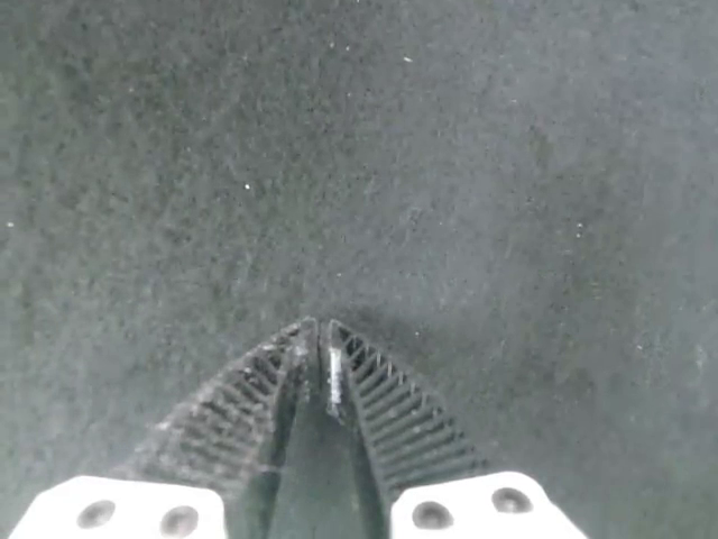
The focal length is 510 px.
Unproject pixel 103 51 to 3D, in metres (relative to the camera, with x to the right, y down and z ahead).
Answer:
(-0.060, -0.051, 0.123)

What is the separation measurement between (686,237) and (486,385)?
75 mm

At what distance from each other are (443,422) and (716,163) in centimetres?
12.3

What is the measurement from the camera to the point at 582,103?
144mm

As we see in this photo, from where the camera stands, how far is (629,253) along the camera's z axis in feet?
0.48

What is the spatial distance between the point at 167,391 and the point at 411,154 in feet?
0.28

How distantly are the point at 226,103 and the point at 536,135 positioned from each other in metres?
0.08

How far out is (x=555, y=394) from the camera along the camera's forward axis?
14.2 centimetres

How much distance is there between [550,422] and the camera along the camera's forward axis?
0.464ft

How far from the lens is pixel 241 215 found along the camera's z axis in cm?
12.8

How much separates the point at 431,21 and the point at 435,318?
0.08 metres

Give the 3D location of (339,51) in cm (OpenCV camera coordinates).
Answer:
(-0.3, -5.5, 13.3)

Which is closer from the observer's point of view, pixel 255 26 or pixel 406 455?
pixel 406 455

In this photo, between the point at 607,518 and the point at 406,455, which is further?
the point at 607,518

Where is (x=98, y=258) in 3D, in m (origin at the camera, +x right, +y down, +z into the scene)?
(-0.060, -0.001, 0.122)

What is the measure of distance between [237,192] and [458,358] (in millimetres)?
72

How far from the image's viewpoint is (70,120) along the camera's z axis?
121 mm

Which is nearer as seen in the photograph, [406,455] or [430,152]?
[406,455]

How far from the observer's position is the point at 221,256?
0.13 m

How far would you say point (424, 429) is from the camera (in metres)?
0.09

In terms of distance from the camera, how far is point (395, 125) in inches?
5.34
